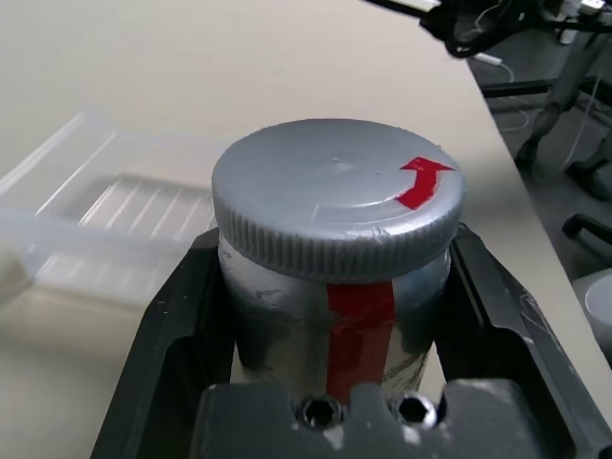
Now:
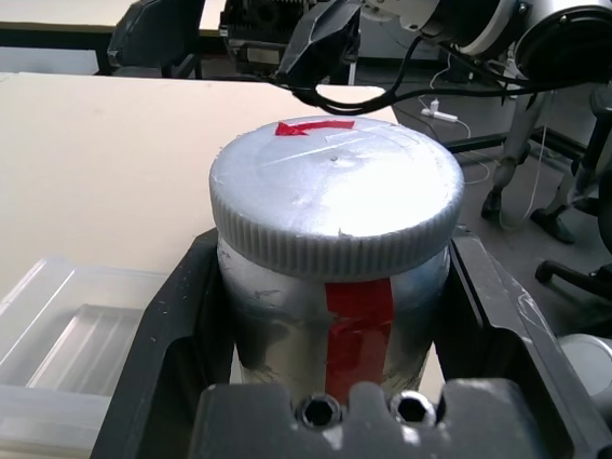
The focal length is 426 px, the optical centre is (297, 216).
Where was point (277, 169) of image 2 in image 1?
moved
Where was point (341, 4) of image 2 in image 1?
out of view
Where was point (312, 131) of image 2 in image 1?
moved
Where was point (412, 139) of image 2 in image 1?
moved
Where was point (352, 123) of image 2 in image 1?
moved
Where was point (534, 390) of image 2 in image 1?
on the gripper
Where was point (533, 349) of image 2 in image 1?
on the gripper
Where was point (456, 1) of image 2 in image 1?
out of view
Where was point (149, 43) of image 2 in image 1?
out of view
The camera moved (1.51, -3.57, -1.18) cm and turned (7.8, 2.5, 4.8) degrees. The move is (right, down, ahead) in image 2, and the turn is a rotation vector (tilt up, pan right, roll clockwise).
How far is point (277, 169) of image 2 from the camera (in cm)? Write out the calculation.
In image 1: it moved, so can't triangulate
Depth by eye ≈ 9.1 cm
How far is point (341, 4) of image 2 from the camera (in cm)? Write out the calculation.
In image 1: out of view, so can't triangulate
Depth by eye ≈ 20.4 cm
